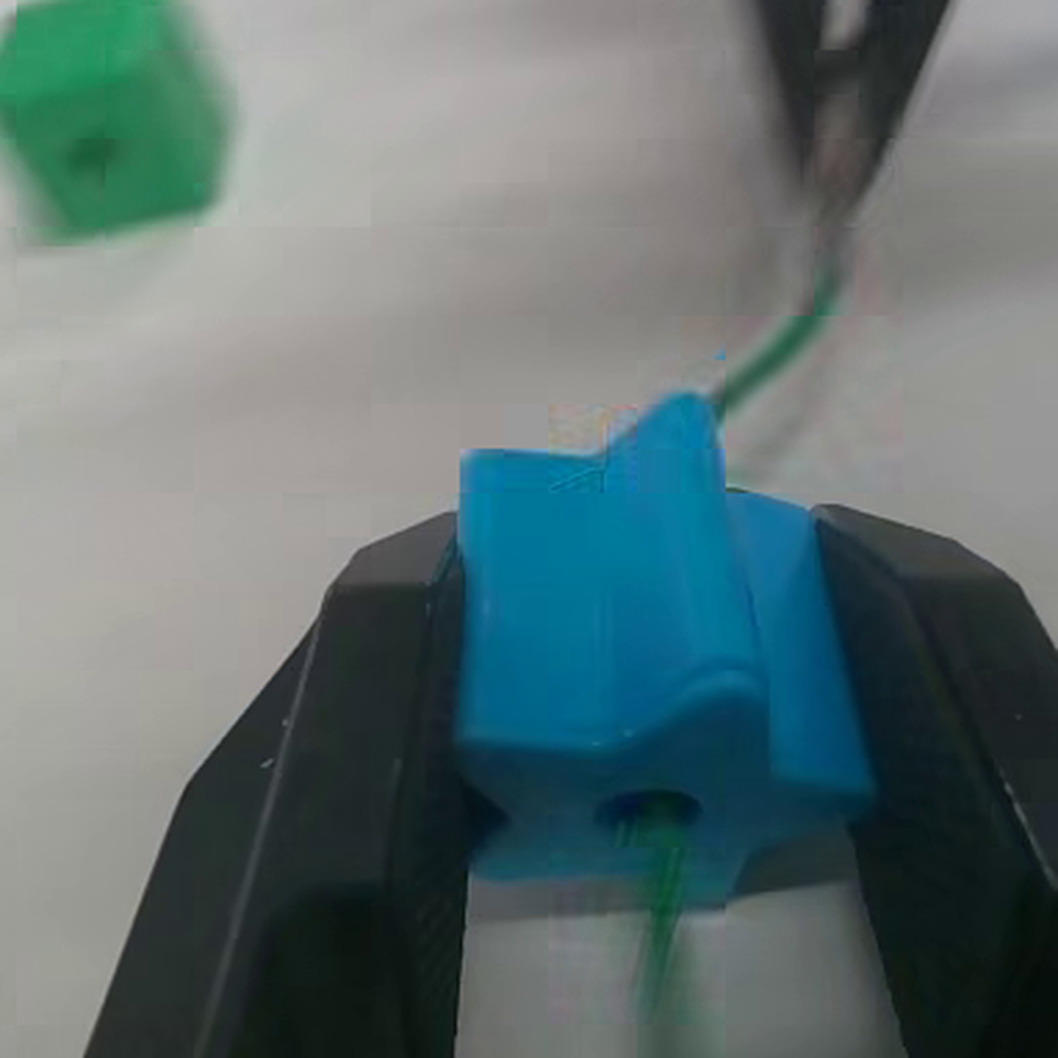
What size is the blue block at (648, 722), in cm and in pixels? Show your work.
Physical size: about 3.8 cm
Endpoints: (587, 452), (691, 908)
Size in pixels = sqrt((691 - 587)^2 + (908 - 452)^2) = 468 px
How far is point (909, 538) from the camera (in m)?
0.08
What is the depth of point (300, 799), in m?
0.06
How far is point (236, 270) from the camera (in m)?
0.17
